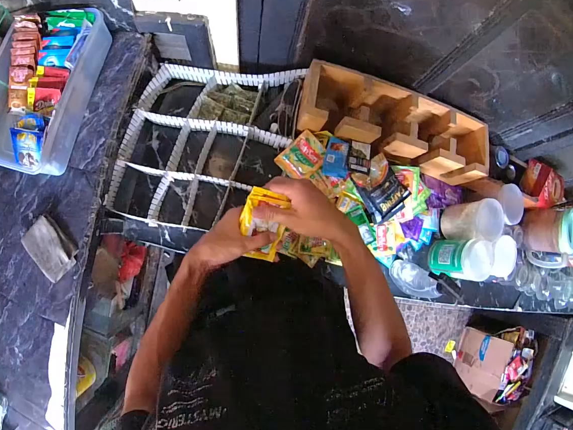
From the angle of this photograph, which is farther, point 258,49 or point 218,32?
point 258,49

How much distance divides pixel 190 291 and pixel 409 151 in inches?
20.09

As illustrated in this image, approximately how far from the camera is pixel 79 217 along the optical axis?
1.497 feet

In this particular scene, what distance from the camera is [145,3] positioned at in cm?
41.5

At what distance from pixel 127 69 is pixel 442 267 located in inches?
31.77

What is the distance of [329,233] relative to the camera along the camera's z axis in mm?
443

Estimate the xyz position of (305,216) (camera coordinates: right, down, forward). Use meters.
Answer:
(0.027, 0.003, 0.445)

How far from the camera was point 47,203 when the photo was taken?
1.479 ft

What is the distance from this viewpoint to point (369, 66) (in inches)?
25.56

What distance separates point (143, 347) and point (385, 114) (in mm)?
721

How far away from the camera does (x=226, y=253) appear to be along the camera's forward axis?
0.445 m

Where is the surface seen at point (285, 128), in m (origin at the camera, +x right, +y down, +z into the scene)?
(0.000, -0.185, 0.647)

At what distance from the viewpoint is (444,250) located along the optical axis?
68.0 centimetres

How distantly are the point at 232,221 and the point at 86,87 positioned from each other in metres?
0.364

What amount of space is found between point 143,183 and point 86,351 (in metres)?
0.751

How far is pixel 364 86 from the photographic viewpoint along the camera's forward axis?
1.927ft

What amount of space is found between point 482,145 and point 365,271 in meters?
0.484

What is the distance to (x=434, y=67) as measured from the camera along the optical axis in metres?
0.504

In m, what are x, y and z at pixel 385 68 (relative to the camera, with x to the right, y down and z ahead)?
(0.247, -0.337, 0.650)

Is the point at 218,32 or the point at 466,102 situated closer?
the point at 218,32
